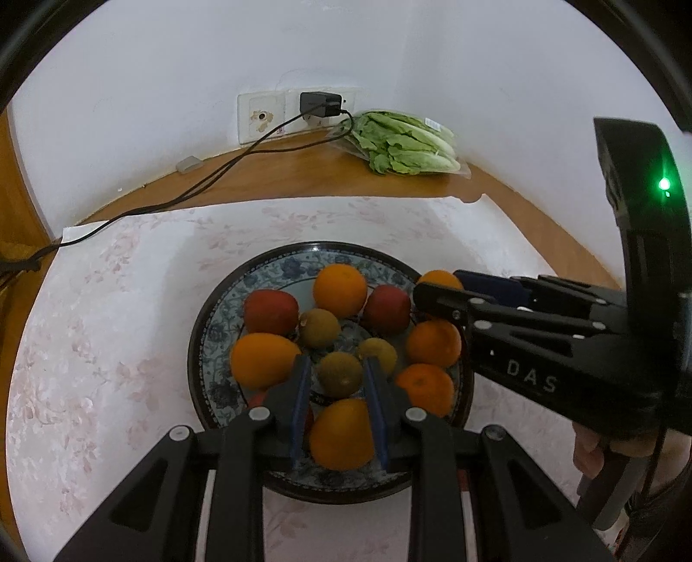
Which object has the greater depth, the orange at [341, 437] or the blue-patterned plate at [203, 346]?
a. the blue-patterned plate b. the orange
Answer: a
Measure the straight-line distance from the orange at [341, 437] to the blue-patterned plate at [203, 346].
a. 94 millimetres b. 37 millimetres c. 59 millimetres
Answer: a
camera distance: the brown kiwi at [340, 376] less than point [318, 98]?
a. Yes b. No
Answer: a
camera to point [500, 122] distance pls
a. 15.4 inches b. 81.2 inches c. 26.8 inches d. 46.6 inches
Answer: a
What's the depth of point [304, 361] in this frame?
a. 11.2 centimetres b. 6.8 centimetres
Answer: a
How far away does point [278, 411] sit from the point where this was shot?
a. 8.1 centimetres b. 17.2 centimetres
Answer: a
